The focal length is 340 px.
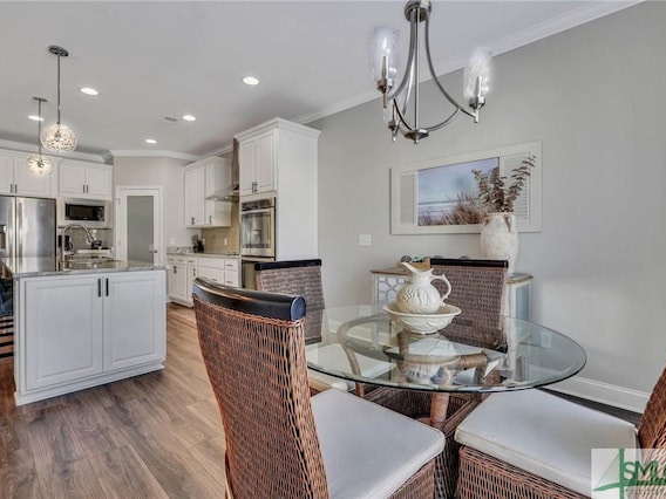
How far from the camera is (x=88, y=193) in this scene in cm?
548

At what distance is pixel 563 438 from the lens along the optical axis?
0.99 metres

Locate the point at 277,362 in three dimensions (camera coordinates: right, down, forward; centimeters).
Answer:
(-10, 21, 62)

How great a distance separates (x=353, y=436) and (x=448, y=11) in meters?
2.57

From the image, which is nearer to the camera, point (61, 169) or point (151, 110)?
point (151, 110)

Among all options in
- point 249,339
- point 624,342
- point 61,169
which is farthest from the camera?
point 61,169

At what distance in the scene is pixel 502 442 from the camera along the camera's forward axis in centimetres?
100

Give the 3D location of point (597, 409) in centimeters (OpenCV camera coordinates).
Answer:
(169, 102, 214)

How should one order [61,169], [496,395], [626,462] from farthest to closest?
[61,169] → [496,395] → [626,462]

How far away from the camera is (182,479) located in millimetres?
1543

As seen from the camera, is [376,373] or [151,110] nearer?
[376,373]

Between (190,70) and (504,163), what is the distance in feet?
9.25

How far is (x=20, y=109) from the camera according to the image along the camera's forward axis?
3899 millimetres

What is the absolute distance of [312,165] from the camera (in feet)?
13.3

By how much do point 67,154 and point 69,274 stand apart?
4369 millimetres

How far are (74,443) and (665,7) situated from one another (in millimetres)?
4163

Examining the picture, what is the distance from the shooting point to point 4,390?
7.93 ft

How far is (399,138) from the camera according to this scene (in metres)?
3.27

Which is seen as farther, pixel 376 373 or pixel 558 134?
pixel 558 134

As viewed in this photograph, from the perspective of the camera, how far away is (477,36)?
2.54m

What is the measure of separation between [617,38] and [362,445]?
9.36 feet

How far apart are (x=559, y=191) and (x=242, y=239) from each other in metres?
3.39

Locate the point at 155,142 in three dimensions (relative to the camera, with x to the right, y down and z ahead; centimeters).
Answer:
(-274, -165, 523)
